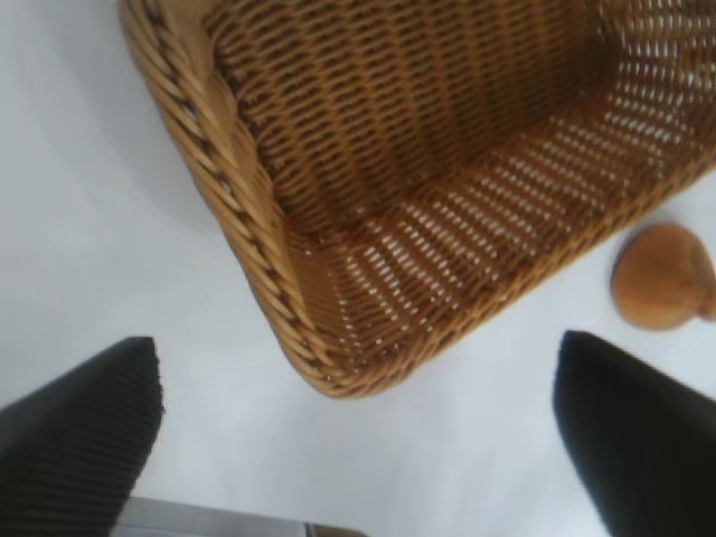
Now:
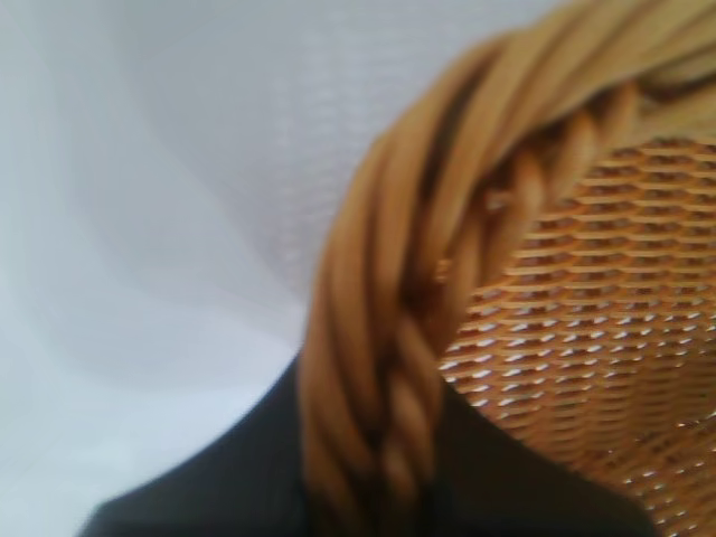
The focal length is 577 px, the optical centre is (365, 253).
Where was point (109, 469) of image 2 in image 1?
[160, 222]
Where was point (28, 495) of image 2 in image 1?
[97, 230]
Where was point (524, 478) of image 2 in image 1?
on the gripper
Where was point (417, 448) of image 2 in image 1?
on the gripper
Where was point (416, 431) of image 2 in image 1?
on the gripper
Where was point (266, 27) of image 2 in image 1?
out of view
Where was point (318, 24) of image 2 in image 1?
out of view
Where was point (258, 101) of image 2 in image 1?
out of view
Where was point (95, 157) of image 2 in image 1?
out of view
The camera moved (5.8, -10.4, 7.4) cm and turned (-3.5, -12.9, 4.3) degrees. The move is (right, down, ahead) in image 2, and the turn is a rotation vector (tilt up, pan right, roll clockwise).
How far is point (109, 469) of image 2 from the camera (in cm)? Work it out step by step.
Same point in image 1: (160, 222)
Lens distortion: small
With the camera's turn undone = (160, 222) rotated by (3.5, 12.9, -4.3) degrees = (294, 199)
Disparity in y = 199 − 469 = -270 px
Pixels from centre = 199 − 253 = -54 px
Depth = (focal length × move down − pixels from centre × move ahead) ÷ disparity = (577 × (-10.4) − (-54) × 7.4) ÷ (-270) = (-6000.8 − (-399.6)) ÷ (-270) = -5601.2 ÷ (-270) = 20.7 cm
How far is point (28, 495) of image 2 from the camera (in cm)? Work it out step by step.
Same point in image 1: (97, 230)
Lens distortion: small
With the camera's turn undone = (97, 230) rotated by (3.5, 12.9, -4.3) degrees = (239, 212)
Disparity in y = 212 − 495 = -283 px
Pixels from centre = 212 − 253 = -41 px
Depth = (focal length × move down − pixels from centre × move ahead) ÷ disparity = (577 × (-10.4) − (-41) × 7.4) ÷ (-283) = (-6000.8 − (-303.4)) ÷ (-283) = -5697.4 ÷ (-283) = 20.1 cm
